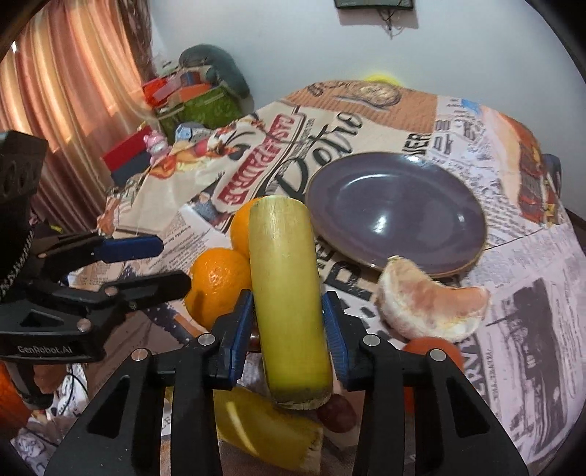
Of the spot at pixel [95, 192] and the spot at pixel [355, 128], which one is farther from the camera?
the spot at pixel [95, 192]
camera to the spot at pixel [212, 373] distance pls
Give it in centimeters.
6.3cm
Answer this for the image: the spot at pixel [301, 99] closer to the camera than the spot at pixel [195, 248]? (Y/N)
N
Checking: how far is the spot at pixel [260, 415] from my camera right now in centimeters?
9.2cm
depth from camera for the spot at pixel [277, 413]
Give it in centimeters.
9.4cm
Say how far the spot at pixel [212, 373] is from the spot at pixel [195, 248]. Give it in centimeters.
19.0cm
